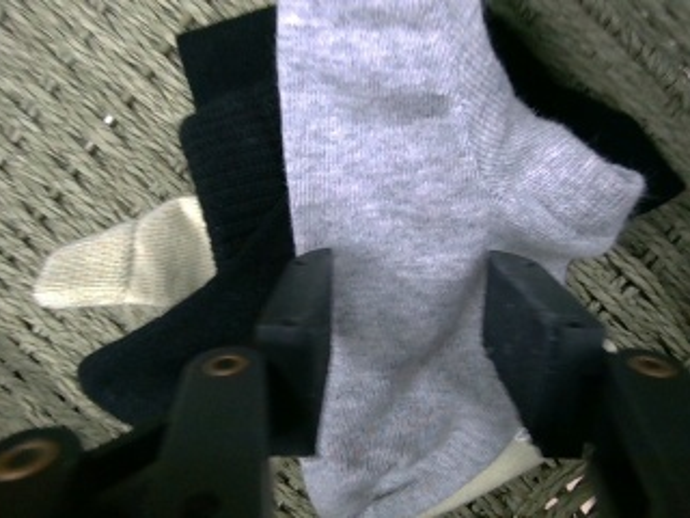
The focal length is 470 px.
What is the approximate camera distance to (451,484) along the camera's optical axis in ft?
0.40

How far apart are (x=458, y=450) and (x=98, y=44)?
163 millimetres

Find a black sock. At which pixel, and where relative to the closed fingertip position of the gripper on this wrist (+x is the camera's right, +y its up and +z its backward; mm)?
(227, 162), offset (-40, 27, 8)

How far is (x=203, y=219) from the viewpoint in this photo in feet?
0.33

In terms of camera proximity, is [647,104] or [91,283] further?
[647,104]

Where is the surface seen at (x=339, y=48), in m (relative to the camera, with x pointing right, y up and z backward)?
(-0.001, 0.038, -0.086)

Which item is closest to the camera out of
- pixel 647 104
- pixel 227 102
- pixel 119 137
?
pixel 227 102

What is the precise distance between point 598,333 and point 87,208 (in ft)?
0.52

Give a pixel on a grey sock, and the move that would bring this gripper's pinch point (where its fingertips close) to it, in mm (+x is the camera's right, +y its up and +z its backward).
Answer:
[397,162], offset (-4, 26, 18)

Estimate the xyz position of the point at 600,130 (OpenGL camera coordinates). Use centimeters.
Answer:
(7.1, 3.5, -12.5)

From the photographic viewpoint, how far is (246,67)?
124mm

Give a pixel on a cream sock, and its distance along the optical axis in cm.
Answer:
[115, 264], 10.0 cm

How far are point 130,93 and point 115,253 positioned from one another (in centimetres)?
7.5

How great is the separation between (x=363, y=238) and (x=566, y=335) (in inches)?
1.85

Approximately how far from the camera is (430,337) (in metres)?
0.11

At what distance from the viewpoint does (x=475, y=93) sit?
3.34 inches

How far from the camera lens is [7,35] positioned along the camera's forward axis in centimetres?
15.4

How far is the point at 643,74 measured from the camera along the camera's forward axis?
0.427 feet

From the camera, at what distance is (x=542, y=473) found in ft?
0.51

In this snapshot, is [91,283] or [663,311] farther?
[663,311]
